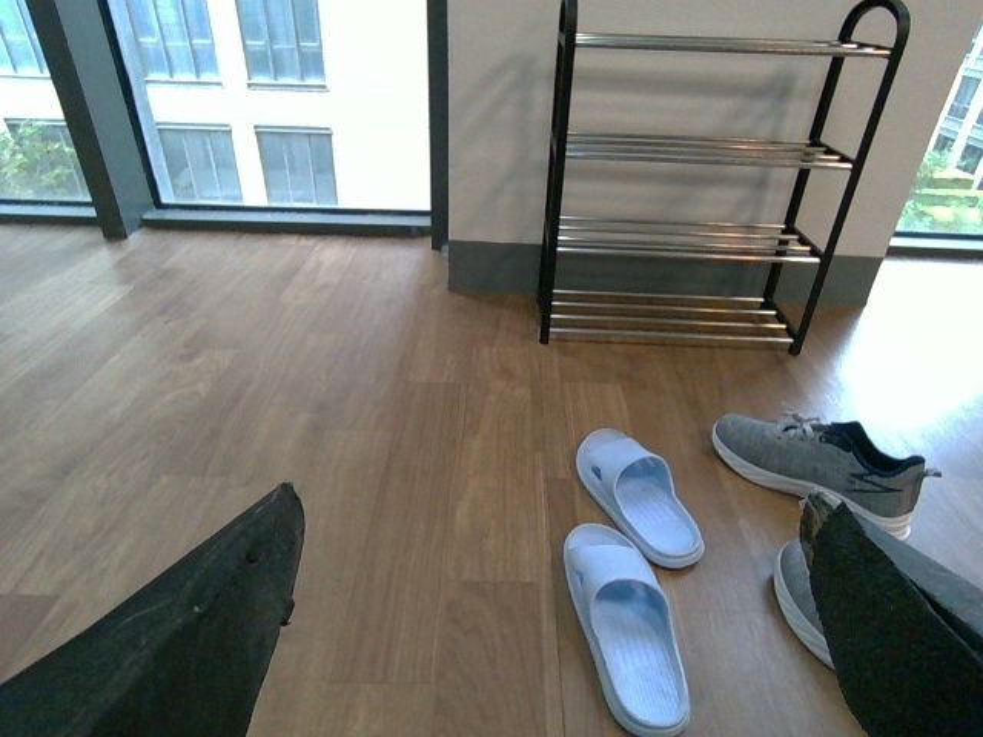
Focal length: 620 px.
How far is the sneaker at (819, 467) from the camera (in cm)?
84.3
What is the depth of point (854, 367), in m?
1.095
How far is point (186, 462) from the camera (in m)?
0.852
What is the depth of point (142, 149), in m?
1.651
